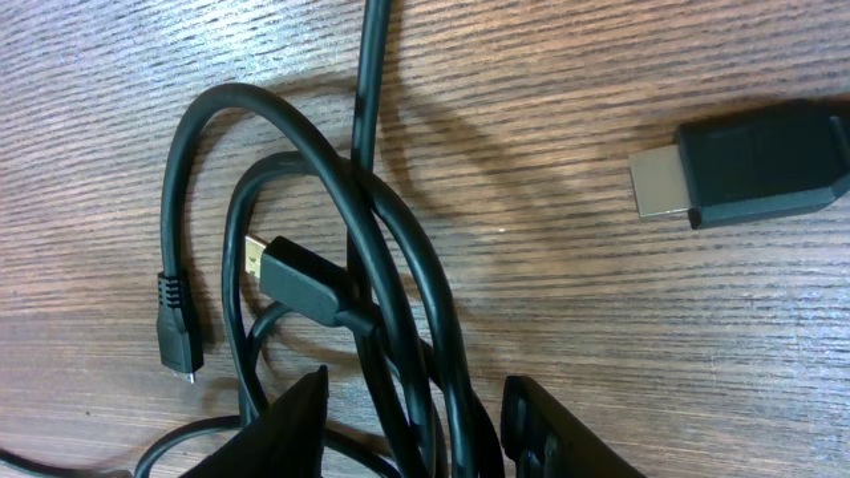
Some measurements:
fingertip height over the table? I'd estimate 3.6 cm.
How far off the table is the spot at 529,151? Its height is 0.0 cm.
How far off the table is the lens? The camera is at 10.4 cm.
